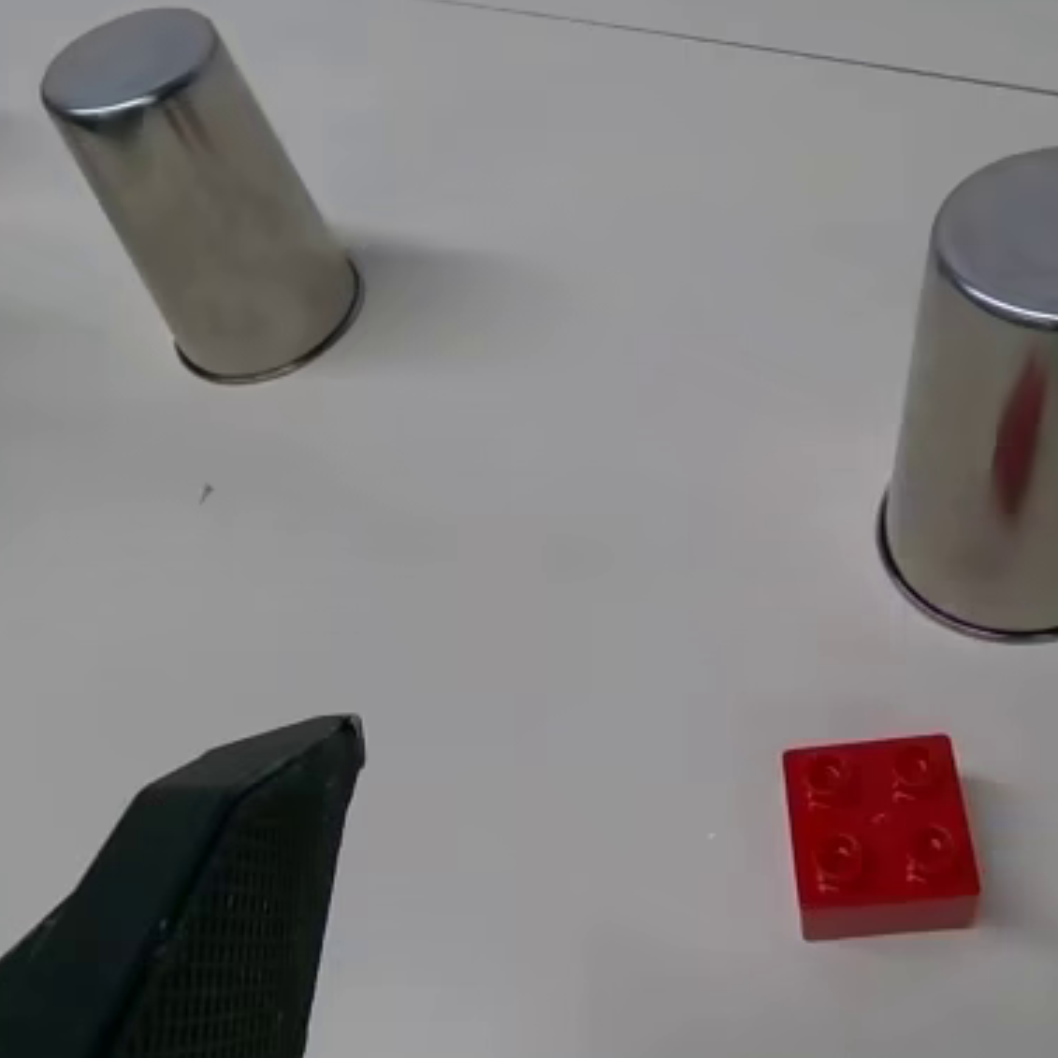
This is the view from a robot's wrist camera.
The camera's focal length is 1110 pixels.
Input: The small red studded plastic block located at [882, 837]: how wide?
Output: Just about 3.0 cm.
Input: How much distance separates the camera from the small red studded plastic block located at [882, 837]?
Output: 19.0 cm.
